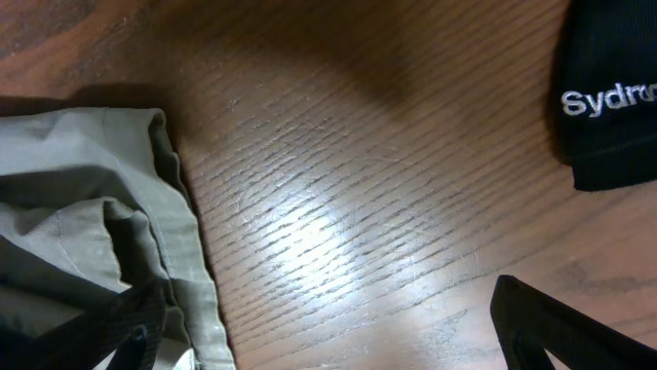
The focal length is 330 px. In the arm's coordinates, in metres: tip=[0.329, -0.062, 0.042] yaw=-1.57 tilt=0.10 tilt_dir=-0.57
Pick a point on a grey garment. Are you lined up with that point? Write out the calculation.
Grey garment: at (99, 225)
Where the gripper would land: (319, 221)
Gap right in the image ≈ -0.084 m
Gap up in the image ≈ 0.007 m
Image right, in the arm's axes = (cos(yaw), sin(yaw)) = (cos(-1.57), sin(-1.57)) = (0.001, -1.000)
Image up, in the arm's axes = (-sin(yaw), cos(yaw)) = (1.000, 0.001)
Move = gap right × image right + gap up × image up = -0.084 × (0.001, -1.000) + 0.007 × (1.000, 0.001) = (0.007, 0.084) m
Target = tip + move = (0.329, -0.062) + (0.007, 0.084) = (0.336, 0.022) m
Length of the move = √(0.007² + 0.084²) = 0.084 m
Lined up (within 0.02 m)? 0.084 ≥ 0.02, so no
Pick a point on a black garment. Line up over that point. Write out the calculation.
Black garment: at (608, 81)
Where the gripper would land: (319, 221)
Gap right in the image ≈ 0.103 m
Gap up in the image ≈ 0.059 m
Image right, in the arm's axes = (cos(yaw), sin(yaw)) = (cos(-1.57), sin(-1.57)) = (0.001, -1.000)
Image up, in the arm's axes = (-sin(yaw), cos(yaw)) = (1.000, 0.001)
Move = gap right × image right + gap up × image up = 0.103 × (0.001, -1.000) + 0.059 × (1.000, 0.001) = (0.059, -0.103) m
Target = tip + move = (0.329, -0.062) + (0.059, -0.103) = (0.388, -0.165) m
Length of the move = √(0.059² + (-0.103)²) = 0.119 m
Lined up before the move (within 0.02 m)? 0.119 ≥ 0.02, so no
